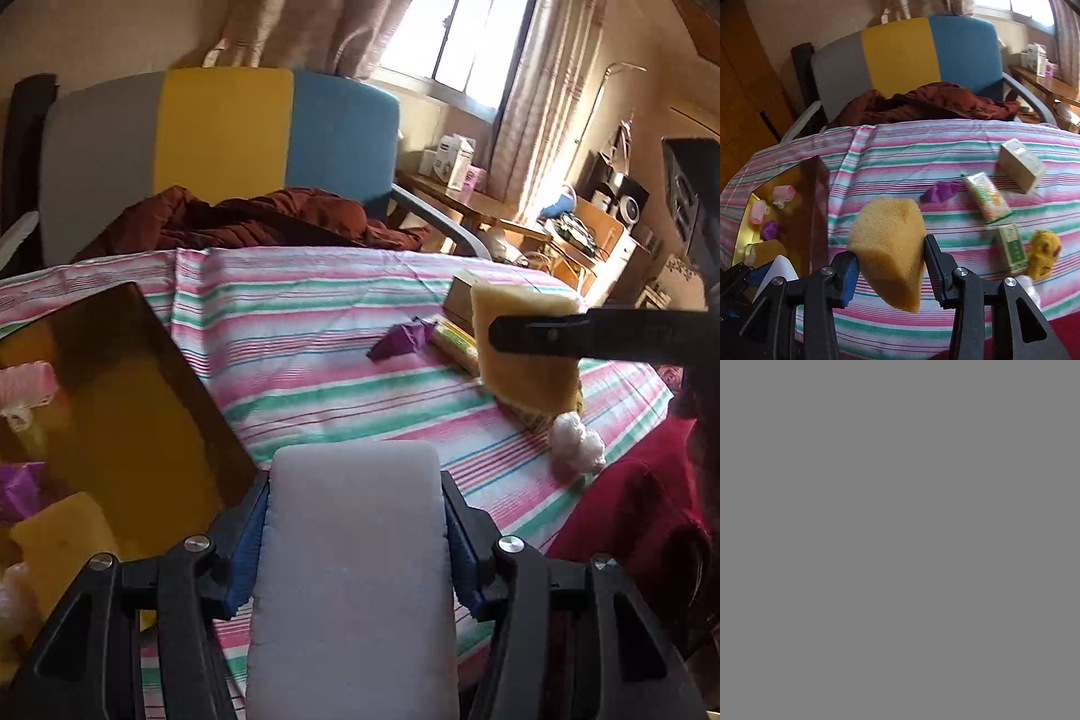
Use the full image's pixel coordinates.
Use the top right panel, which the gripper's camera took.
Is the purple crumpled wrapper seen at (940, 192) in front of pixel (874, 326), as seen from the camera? no
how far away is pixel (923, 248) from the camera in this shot Estimated at 4.2in.
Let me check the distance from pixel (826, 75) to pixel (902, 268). roughly 45.0in
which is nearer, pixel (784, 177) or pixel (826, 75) The closer one is pixel (784, 177).
